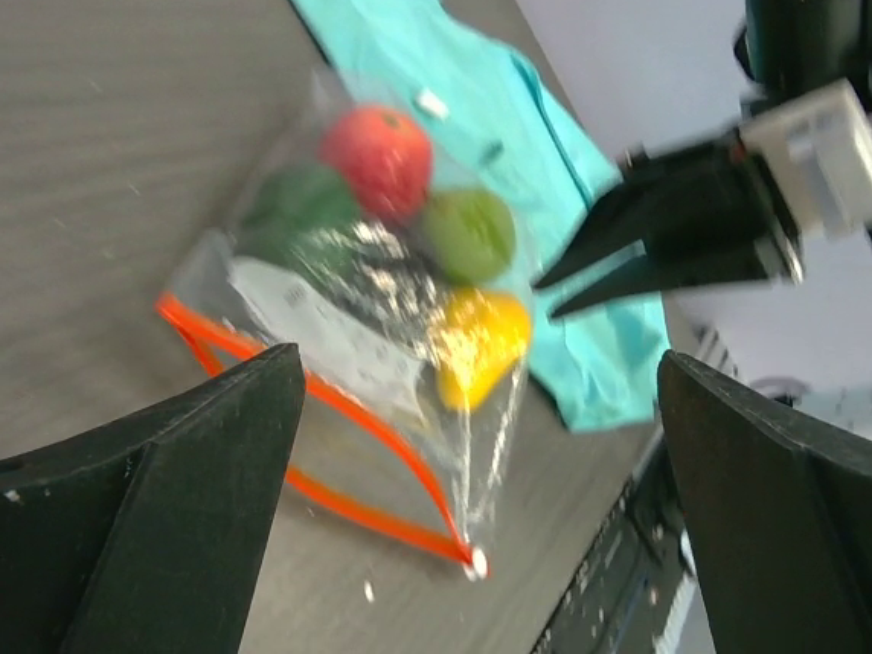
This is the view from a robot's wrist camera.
How far does the label at (354, 357) sit from the gripper fingertips, in inches? Just the number.
7.4

Does the orange zip strip sit on the left-hand side of the gripper in this picture? Answer yes or no.
yes

The bag at (363, 250) within 7 in of the fingers' ends? Answer yes or no.
no

How far in the gripper's pointing direction does the orange zip strip lie beyond the fingertips, in inches? Just the number.
2.3

